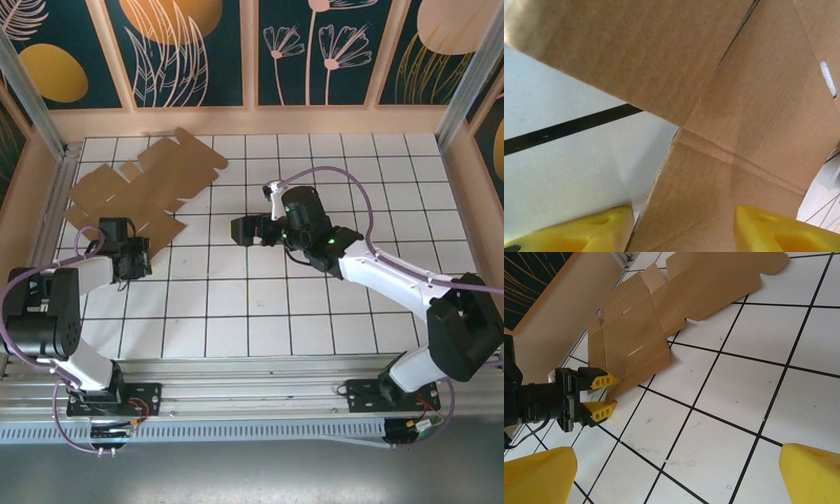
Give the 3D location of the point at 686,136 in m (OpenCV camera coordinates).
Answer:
(0.005, 0.003, 0.079)

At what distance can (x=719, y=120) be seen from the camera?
3.36 inches

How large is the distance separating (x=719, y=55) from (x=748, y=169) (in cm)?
6.2

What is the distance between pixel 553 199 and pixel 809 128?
122mm

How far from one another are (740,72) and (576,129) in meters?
0.050

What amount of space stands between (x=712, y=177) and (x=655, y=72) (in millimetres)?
53

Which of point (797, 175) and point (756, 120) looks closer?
point (756, 120)

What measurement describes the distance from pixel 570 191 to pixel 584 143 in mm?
15

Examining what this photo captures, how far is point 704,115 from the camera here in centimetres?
7.9

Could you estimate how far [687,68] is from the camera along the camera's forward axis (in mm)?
65

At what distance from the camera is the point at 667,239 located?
0.326 ft

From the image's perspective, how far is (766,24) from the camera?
76 mm

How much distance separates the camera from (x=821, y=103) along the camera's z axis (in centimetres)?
12.6

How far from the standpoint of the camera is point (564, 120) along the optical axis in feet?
0.192

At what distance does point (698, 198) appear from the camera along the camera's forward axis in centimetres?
9.9

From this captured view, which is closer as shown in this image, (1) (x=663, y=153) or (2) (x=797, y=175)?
(1) (x=663, y=153)

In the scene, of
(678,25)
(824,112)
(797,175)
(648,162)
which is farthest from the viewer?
(797,175)

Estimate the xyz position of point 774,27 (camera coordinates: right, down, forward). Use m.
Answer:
(0.031, -0.030, 0.078)

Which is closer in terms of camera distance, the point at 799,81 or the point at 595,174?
the point at 595,174

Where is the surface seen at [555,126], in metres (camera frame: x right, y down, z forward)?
(-0.026, 0.000, 0.058)

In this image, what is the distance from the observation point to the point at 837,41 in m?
0.105

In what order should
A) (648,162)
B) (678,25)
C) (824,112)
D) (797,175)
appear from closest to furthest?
(678,25)
(648,162)
(824,112)
(797,175)
